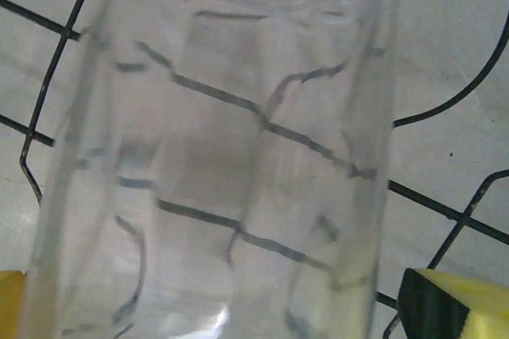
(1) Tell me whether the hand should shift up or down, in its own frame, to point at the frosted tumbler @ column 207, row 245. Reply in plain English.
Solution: To aim directly at the frosted tumbler @ column 207, row 245, the end effector must shift, in its own frame, down.
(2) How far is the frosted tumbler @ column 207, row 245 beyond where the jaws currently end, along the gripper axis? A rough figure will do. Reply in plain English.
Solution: The approach-axis offset between the TCP and the frosted tumbler @ column 207, row 245 is 5 centimeters.
